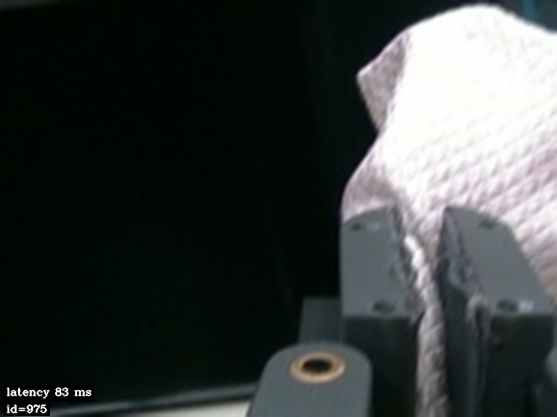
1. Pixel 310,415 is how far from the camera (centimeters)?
6.3
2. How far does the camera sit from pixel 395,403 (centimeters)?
7.7
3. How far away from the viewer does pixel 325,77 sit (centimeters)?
140.0
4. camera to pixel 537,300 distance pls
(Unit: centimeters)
7.4
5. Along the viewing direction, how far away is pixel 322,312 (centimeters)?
9.0
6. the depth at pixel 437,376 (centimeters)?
8.7
